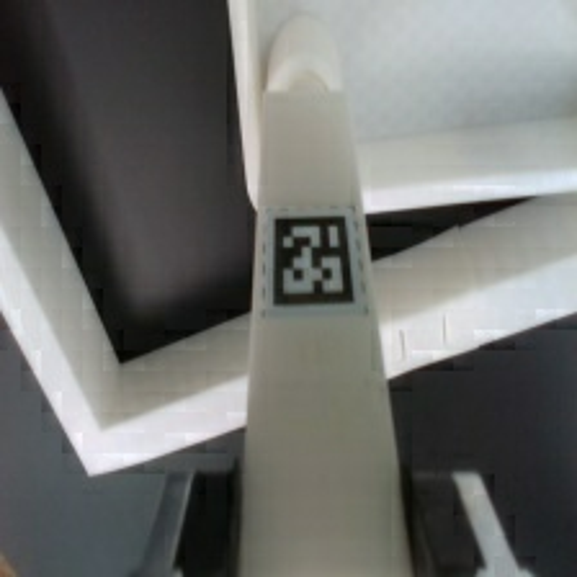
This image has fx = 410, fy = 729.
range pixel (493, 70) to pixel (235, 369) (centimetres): 15.0
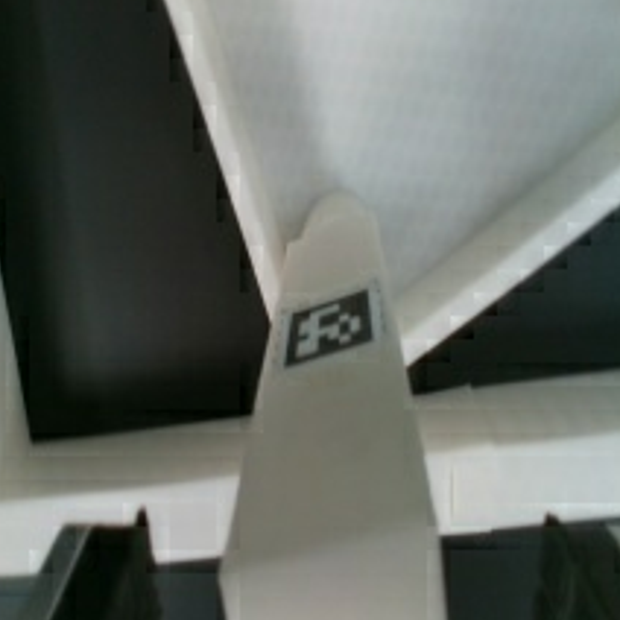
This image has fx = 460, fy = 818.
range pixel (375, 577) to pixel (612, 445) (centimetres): 15.5
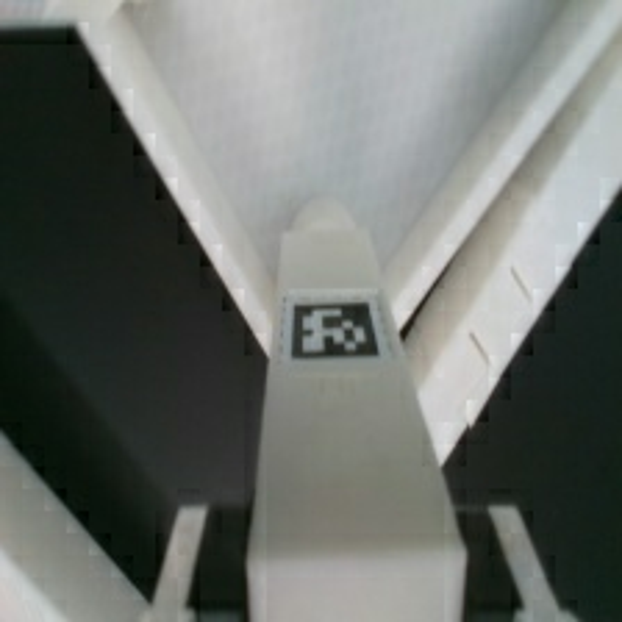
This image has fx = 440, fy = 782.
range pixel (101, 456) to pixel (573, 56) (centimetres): 21.9
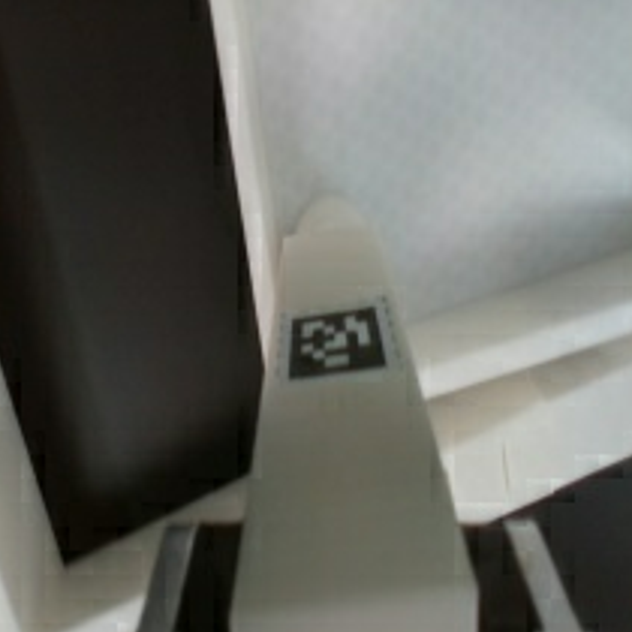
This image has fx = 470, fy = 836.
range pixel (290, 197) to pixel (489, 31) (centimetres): 7.9
